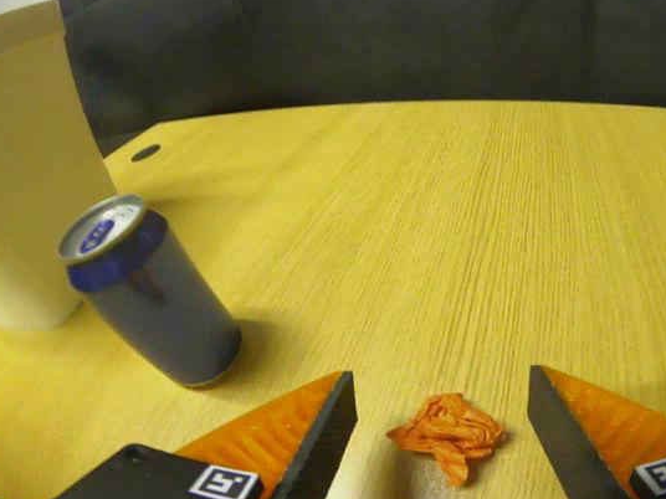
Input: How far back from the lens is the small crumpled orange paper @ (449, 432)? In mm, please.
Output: 153
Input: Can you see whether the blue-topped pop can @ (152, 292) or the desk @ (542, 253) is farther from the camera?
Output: desk
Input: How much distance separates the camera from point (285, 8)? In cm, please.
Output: 51
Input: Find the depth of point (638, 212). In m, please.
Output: 0.23
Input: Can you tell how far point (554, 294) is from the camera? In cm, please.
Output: 20
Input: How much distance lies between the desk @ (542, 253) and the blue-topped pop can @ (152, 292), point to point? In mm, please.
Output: 220
